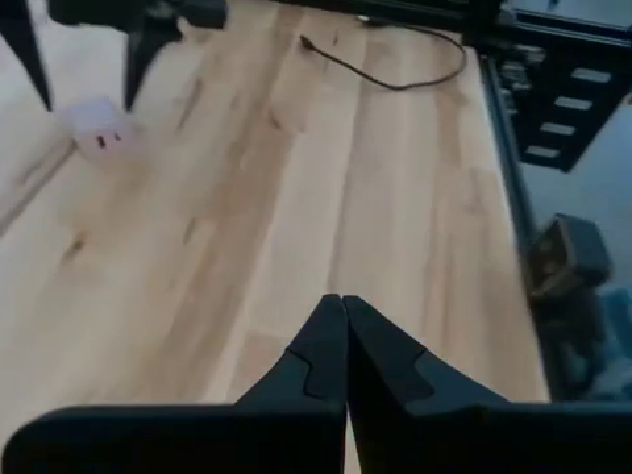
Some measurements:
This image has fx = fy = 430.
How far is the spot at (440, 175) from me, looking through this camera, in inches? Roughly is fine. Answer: 15 in
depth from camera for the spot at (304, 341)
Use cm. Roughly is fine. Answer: 8 cm
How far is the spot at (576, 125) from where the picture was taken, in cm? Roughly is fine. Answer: 63 cm
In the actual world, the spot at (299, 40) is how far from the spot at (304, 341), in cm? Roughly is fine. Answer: 51 cm
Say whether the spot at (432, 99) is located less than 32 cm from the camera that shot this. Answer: no
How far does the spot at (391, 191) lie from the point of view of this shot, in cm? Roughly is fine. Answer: 36 cm
